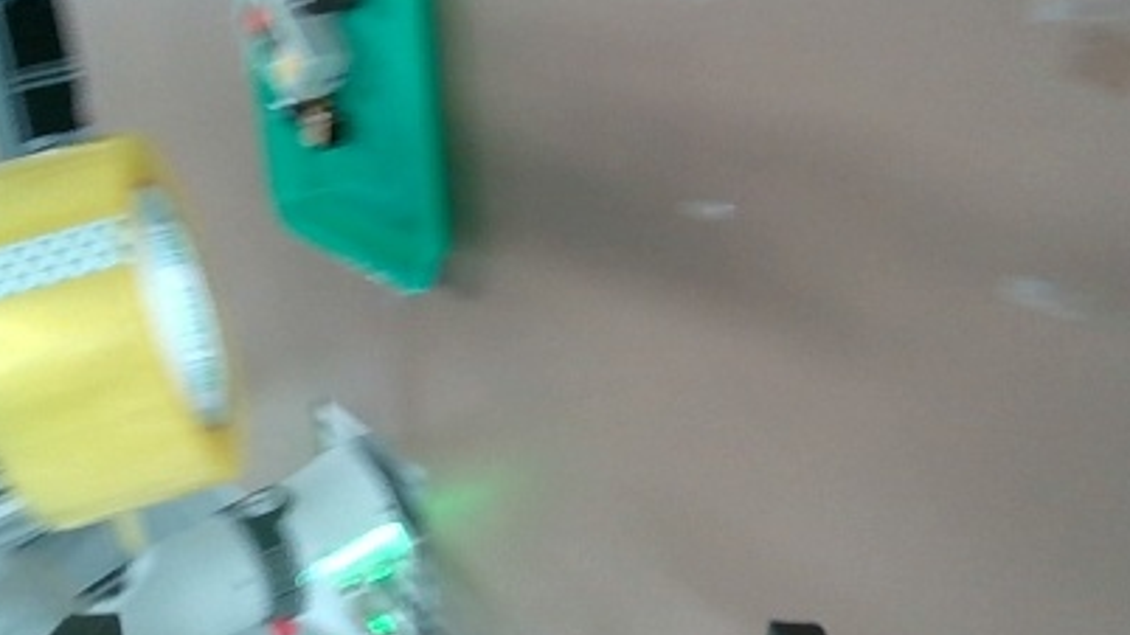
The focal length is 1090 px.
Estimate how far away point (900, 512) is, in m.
0.60
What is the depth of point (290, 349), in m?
1.22
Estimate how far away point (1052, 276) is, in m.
0.49
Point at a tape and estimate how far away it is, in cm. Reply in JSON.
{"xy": [80, 344], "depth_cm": 28.1}
